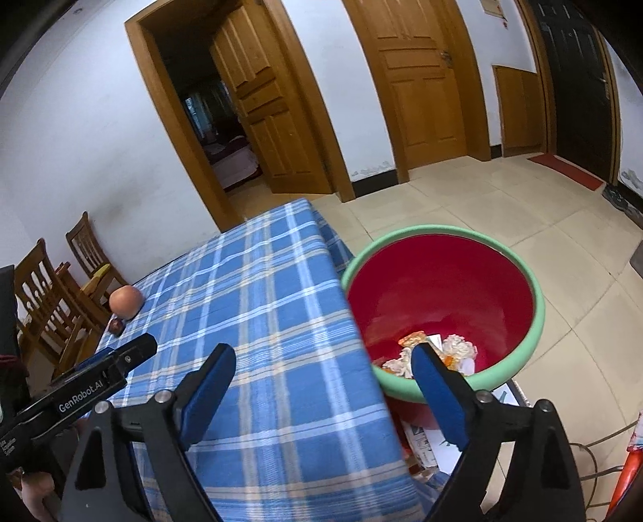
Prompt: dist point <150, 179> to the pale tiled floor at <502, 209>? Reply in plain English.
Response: Best guess: 7.4 feet.

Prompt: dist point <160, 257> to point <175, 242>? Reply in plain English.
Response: Best guess: 0.7 feet.

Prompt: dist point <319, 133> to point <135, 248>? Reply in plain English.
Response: Best guess: 5.3 feet.

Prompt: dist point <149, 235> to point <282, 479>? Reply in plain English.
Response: Best guess: 6.4 feet.

